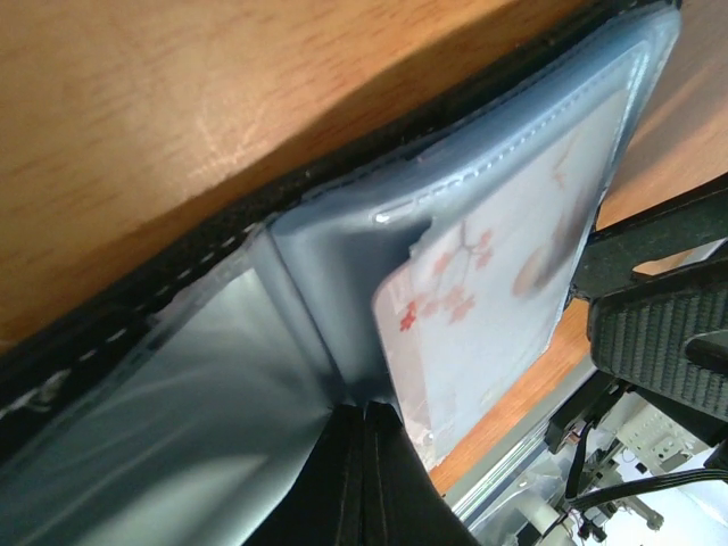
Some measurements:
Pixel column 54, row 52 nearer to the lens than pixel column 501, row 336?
yes

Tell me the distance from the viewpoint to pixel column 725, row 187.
It's about 10 centimetres away.

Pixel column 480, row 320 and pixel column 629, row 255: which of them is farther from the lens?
Pixel column 629, row 255 is further.

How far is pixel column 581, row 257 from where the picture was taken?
It's roughly 11 centimetres from the lens.

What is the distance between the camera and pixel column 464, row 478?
Somewhere near 23 centimetres.

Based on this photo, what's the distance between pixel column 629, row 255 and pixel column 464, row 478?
Looks like 17 centimetres.

